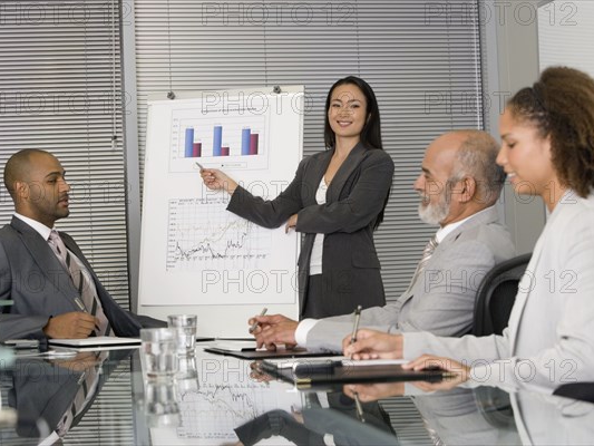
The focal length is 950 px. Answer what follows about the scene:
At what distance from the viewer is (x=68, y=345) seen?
3.06 metres

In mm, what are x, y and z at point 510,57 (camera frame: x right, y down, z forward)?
(1209, -935, 5358)

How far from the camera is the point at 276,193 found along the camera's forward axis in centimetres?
430

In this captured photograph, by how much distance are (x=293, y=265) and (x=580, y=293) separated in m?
2.52

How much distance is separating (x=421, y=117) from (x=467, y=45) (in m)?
0.52

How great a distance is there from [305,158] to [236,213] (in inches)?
15.4

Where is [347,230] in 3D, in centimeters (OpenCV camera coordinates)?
(21, 3, 395)

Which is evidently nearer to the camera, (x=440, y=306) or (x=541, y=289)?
(x=541, y=289)

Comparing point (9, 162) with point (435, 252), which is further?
point (9, 162)

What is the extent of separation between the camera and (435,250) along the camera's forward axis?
8.38 feet

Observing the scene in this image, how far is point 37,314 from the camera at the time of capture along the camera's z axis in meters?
3.58

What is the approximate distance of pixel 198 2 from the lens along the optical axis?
17.9ft

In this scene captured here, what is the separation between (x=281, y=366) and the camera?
2063mm

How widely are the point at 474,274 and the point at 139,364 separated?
0.85 meters

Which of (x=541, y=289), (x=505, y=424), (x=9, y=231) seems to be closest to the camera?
(x=505, y=424)

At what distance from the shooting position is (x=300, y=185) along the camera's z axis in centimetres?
416

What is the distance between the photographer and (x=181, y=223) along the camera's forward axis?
171 inches

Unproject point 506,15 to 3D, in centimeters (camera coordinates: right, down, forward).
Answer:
(119, -118, 539)

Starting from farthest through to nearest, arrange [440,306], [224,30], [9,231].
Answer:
[224,30] → [9,231] → [440,306]

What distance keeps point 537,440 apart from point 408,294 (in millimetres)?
1491

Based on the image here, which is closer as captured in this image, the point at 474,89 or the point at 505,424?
the point at 505,424

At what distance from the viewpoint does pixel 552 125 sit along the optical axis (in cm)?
190

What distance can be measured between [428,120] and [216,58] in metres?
1.29
